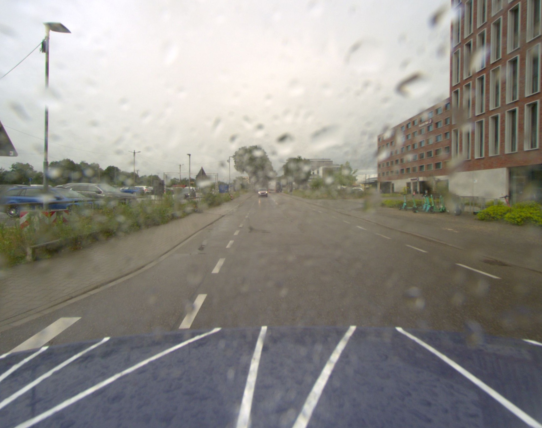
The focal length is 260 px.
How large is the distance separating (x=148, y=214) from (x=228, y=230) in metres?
3.44

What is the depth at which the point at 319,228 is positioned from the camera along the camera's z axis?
12.3m

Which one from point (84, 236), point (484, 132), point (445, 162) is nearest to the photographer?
point (84, 236)

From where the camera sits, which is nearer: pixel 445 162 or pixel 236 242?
pixel 236 242

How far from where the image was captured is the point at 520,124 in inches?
676

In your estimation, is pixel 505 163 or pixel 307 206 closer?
pixel 505 163

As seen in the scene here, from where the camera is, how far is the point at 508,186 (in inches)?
723

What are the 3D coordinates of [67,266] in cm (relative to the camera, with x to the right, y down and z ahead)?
(-444, 112, 569)

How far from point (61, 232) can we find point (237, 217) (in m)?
9.05

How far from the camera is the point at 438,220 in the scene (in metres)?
15.2

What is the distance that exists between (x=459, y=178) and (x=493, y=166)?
371 cm

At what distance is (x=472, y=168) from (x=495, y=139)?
2.82 m

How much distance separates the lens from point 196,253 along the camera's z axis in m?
7.04

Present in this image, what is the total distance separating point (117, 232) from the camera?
327 inches

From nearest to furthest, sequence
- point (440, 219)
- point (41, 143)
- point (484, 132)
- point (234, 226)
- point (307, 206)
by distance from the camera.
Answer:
1. point (41, 143)
2. point (234, 226)
3. point (440, 219)
4. point (484, 132)
5. point (307, 206)

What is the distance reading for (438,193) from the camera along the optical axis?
27.3 m

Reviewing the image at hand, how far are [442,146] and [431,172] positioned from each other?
259 inches

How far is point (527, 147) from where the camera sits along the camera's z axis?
1675 cm

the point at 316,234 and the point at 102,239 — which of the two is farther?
the point at 316,234

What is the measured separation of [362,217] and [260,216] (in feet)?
22.8

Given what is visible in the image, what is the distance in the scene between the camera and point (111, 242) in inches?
305

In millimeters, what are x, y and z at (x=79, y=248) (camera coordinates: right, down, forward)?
(-4874, 870, 6628)

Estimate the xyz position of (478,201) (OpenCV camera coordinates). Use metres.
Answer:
(16.24, -1.03, 21.06)
